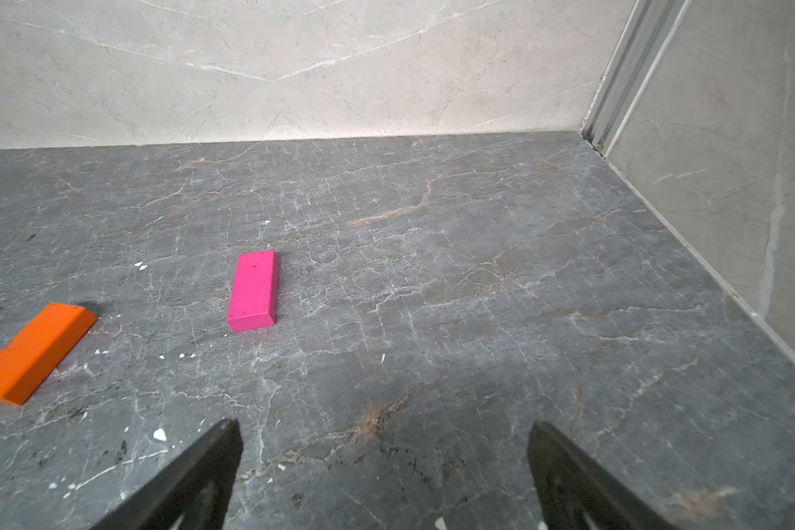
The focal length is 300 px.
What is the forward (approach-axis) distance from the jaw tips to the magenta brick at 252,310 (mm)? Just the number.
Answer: 108
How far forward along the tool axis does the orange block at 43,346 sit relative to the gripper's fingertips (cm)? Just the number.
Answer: 8.6
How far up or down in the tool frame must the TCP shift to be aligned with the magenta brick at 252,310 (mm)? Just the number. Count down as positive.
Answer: 30
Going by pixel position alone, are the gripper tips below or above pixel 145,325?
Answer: below
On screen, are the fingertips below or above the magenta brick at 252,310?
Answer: below
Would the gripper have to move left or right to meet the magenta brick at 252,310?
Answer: left
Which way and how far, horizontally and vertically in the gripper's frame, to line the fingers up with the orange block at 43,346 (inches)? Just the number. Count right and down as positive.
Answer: -8.9, 1.7
